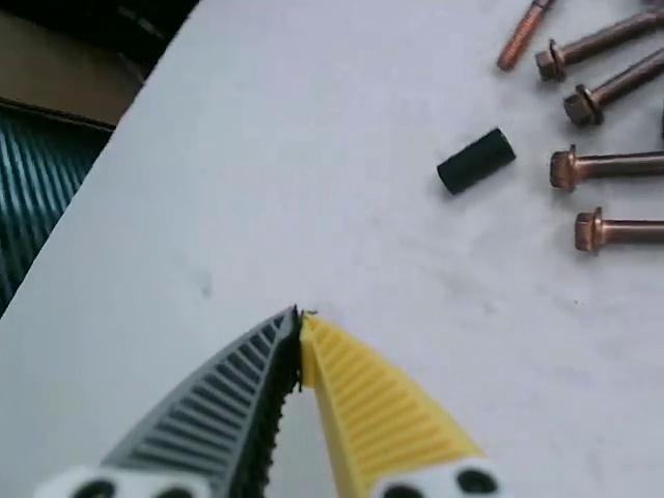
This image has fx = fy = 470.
nearer the camera, the spot at pixel <374, 98> or the spot at pixel <482, 155> = The spot at pixel <482, 155>.
nearer the camera, the bolt heads at <589, 228> or the spot at pixel <171, 77> = The bolt heads at <589, 228>.
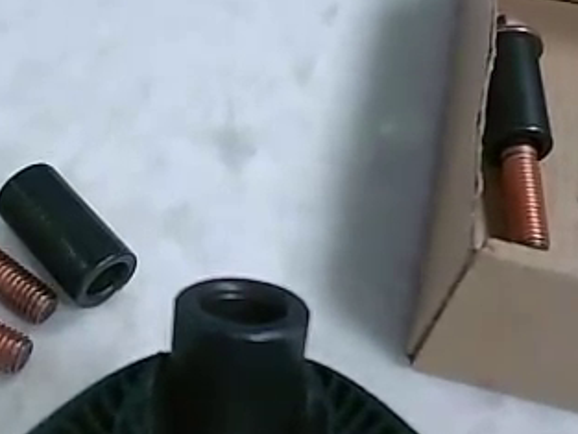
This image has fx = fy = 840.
nearer the camera, the spot at pixel <174, 392> or the box at <469, 180> = The spot at pixel <174, 392>.
nearer the camera, the spot at pixel <80, 189> or the spot at pixel <239, 418> = The spot at pixel <239, 418>.
